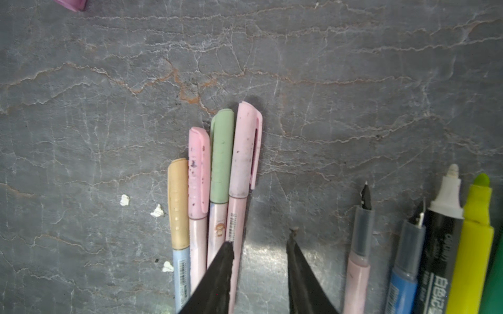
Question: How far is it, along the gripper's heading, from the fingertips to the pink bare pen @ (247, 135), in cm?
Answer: Around 4.4 cm

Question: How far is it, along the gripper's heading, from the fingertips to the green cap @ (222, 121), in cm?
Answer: Around 4.9 cm

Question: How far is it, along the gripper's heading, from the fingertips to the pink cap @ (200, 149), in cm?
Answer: Around 4.4 cm

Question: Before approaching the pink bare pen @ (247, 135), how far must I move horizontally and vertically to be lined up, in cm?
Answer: 0.5 cm left; 4.5 cm up

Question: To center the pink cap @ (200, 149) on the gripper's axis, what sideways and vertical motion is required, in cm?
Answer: 3.6 cm left; 3.5 cm up

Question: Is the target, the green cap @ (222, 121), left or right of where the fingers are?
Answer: Left

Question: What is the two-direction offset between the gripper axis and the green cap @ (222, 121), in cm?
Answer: 2.1 cm left; 5.2 cm up

